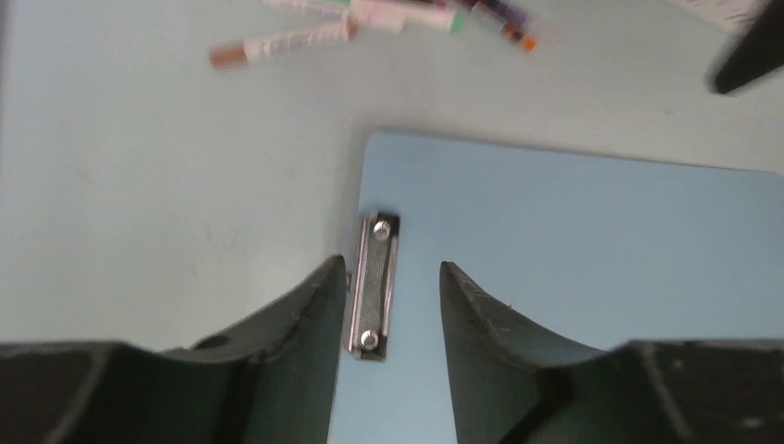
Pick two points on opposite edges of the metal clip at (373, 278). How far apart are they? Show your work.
True span ~ 9.9 cm
Edges: (365, 359), (380, 213)
Span in the image = sqrt((380 - 365)**2 + (359 - 213)**2) = 147 px
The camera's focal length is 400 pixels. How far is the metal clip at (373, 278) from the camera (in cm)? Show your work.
Distance from the camera = focal length * true span / span in the image = 400 * 9.9 / 147 = 26.9 cm
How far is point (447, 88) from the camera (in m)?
0.32
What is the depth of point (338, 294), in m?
0.13
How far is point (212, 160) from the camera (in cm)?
32.0
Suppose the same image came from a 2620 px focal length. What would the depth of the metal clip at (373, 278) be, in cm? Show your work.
Distance from the camera = focal length * true span / span in the image = 2620 * 9.9 / 147 = 176.4 cm
